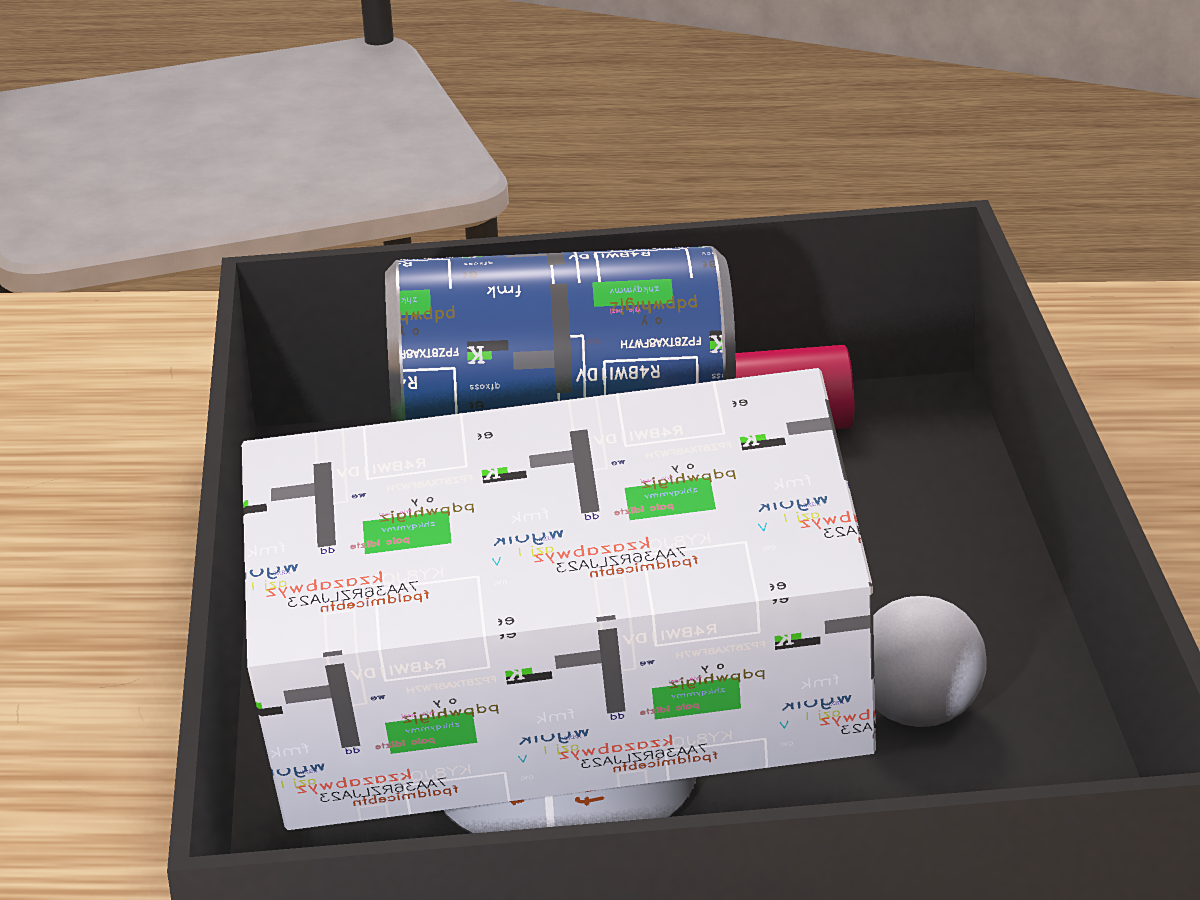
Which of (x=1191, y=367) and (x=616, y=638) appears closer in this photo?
(x=616, y=638)

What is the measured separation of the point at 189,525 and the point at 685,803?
26.9 cm

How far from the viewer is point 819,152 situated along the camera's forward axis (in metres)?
3.761

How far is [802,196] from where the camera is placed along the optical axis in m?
3.644

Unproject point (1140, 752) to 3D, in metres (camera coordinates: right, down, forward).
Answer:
(0.171, 0.096, 0.949)

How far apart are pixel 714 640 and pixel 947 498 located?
0.887ft

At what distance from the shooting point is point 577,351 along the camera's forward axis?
41.28 inches

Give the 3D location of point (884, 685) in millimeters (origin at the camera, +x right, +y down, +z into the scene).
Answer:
(91, 76, 964)

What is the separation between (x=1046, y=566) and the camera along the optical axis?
42.10 inches

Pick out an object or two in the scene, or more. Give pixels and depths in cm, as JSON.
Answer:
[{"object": "can", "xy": [554, 327], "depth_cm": 104.8}, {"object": "box", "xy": [556, 599], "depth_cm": 86.3}]

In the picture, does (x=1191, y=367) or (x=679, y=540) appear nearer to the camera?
(x=679, y=540)

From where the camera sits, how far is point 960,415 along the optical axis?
117.3 centimetres

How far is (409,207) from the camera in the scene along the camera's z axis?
2534 millimetres

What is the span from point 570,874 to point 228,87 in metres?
2.050

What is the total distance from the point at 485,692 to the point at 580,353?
0.208 meters

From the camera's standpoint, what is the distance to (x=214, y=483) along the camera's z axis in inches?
39.52

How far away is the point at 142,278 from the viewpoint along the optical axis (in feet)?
8.168
